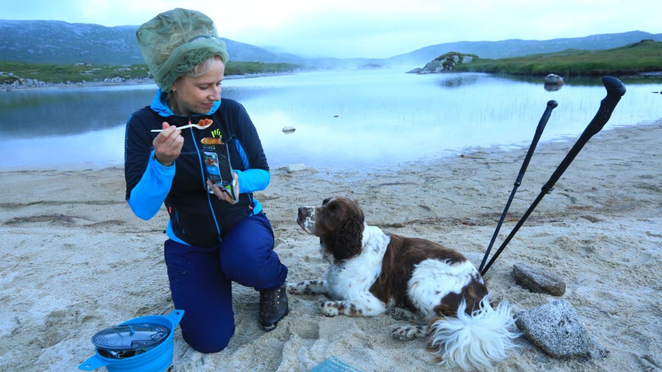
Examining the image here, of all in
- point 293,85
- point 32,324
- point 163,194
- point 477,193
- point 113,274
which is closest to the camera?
point 163,194

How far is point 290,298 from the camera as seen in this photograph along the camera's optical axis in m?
3.67

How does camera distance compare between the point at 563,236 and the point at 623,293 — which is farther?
the point at 563,236

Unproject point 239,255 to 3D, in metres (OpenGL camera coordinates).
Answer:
(-0.70, -0.52, -2.98)

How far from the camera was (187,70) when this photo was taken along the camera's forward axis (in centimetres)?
270

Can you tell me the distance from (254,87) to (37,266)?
31114 mm

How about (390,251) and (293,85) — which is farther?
(293,85)

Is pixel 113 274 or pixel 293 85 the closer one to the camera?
pixel 113 274

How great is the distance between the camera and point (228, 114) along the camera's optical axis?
10.5 ft

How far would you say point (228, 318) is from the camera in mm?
3000

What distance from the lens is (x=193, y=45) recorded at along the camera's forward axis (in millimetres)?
2662

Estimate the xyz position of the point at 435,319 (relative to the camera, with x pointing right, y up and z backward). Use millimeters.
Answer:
(824, -1052, -3098)

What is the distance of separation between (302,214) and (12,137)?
14573 mm

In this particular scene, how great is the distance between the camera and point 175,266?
10.2 ft

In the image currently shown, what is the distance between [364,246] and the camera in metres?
3.49

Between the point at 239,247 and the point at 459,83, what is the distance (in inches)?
1235

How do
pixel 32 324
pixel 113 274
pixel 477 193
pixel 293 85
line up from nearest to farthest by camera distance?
pixel 32 324, pixel 113 274, pixel 477 193, pixel 293 85

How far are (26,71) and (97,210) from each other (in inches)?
2600

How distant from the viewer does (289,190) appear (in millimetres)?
6977

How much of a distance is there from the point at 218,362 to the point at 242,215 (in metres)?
1.13

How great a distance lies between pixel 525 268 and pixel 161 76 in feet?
11.7

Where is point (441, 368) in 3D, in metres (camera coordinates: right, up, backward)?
(0.74, -1.23, -2.66)

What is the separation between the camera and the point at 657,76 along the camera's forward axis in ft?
93.4
